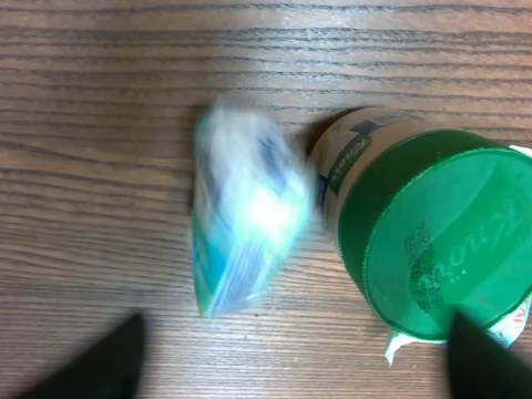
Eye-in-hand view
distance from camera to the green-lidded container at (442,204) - 3.9 inches
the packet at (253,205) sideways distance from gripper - 0.5 inches to the left
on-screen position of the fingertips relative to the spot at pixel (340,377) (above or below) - above
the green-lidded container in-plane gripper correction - 1.7 inches to the right / 1.1 inches up
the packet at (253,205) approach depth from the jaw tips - 2.0 inches
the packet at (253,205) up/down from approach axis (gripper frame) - 0.4 inches up
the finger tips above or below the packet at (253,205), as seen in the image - below
